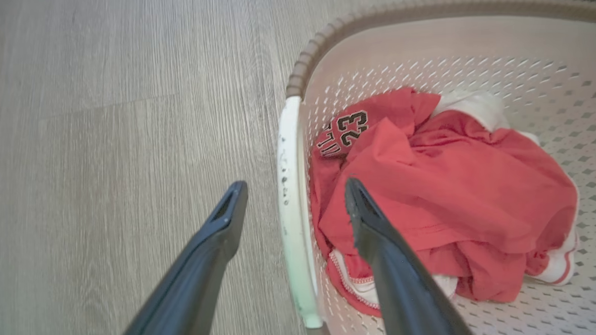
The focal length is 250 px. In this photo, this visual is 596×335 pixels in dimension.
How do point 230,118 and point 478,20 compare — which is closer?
point 478,20

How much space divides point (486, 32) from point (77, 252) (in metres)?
0.47

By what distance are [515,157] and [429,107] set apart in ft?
0.33

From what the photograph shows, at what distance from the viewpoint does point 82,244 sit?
0.28 metres

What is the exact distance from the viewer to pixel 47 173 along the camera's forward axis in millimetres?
294

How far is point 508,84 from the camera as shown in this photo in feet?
0.76

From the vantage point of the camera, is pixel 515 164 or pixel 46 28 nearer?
pixel 515 164

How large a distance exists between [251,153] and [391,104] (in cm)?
16.9

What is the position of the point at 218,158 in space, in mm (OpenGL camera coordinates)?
(-97, 12, -297)

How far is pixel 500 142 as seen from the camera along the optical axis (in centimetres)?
24.1

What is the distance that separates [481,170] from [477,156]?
0.052 ft

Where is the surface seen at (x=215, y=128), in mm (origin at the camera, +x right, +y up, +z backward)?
(-104, 50, -307)

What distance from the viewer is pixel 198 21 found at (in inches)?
13.48

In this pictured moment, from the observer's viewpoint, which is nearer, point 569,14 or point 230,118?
point 569,14

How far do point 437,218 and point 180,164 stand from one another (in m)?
0.28

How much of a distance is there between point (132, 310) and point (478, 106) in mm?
425

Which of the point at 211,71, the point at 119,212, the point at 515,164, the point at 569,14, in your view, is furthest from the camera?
the point at 211,71

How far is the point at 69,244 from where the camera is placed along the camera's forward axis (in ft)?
0.90

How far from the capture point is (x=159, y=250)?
10.75 inches

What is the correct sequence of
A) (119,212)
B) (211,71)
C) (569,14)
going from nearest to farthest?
1. (569,14)
2. (119,212)
3. (211,71)

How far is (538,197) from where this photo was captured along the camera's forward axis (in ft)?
0.72

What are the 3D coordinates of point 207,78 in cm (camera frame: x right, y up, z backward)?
(-12.2, 12.0, -32.4)

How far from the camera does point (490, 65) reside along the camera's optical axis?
21.9 centimetres
